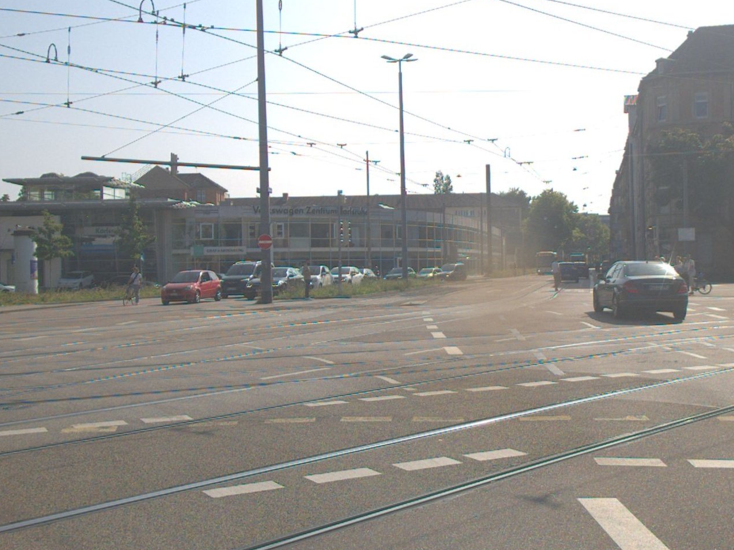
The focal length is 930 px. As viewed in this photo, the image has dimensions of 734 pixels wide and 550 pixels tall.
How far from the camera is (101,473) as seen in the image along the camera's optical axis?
685cm

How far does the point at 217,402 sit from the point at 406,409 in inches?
90.6

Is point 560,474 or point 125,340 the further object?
point 125,340

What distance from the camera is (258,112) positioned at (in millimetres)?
38389

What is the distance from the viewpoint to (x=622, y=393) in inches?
406

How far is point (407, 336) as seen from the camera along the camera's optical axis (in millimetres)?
19443

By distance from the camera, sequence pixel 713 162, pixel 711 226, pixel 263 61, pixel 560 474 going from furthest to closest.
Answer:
pixel 711 226 → pixel 713 162 → pixel 263 61 → pixel 560 474

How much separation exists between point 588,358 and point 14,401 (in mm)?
8214

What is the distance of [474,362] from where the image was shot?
1397cm

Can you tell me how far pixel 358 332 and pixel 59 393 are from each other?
33.2 ft

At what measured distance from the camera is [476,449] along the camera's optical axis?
7424mm

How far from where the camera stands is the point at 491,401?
981 centimetres

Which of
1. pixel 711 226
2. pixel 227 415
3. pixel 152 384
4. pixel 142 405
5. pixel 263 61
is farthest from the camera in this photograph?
pixel 711 226

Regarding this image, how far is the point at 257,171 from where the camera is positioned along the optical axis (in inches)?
1521

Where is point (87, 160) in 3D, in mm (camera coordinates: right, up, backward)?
(-11961, 4675, -40160)

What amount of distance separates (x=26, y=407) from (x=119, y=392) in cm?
127

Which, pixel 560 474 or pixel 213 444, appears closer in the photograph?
pixel 560 474

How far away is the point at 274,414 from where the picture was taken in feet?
31.3

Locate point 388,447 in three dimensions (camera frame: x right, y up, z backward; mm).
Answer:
(172, -1311, -7421)

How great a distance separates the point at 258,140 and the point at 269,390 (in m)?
27.7

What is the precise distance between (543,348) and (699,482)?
10210mm

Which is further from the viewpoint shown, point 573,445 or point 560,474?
point 573,445

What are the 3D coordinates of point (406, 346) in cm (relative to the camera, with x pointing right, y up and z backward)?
(73, -124, -1709)
